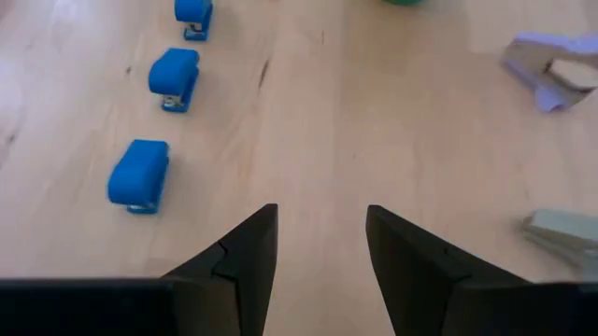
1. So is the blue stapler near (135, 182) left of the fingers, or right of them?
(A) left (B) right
A
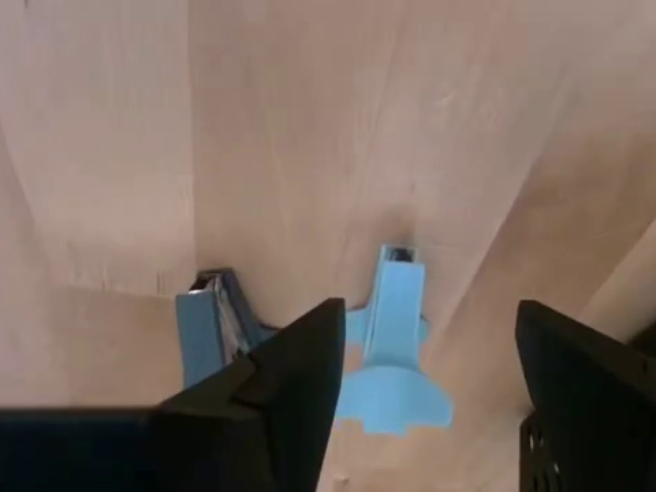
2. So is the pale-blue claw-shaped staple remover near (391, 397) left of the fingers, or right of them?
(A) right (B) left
B
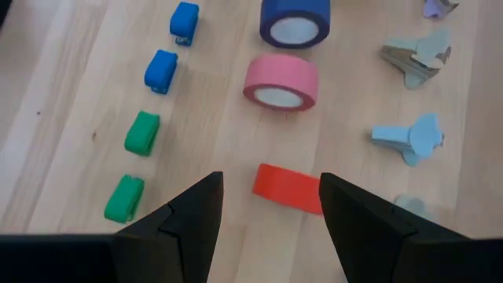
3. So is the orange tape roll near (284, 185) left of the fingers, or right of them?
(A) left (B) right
B
